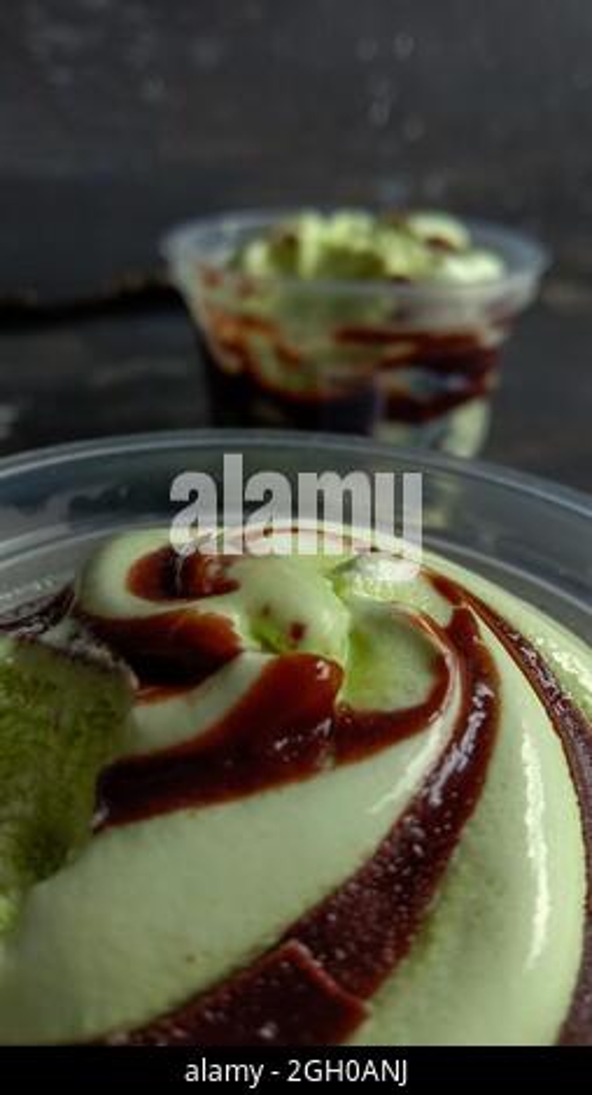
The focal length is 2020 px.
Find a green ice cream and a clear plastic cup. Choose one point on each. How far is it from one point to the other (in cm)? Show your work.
Green ice cream: at (369, 250), depth ≈ 52.8 cm
Clear plastic cup: at (350, 338), depth ≈ 50.1 cm
Offset across the image ≈ 2.6 cm
Depth offset = 52.8 - 50.1 = 2.7 cm
Total distance = sqrt(offset across the image^2 + depth offset^2) = sqrt(2.6^2 + 2.7^2) = 3.7 cm
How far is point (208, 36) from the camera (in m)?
0.64
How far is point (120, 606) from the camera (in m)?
0.32
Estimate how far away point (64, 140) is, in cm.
64.2
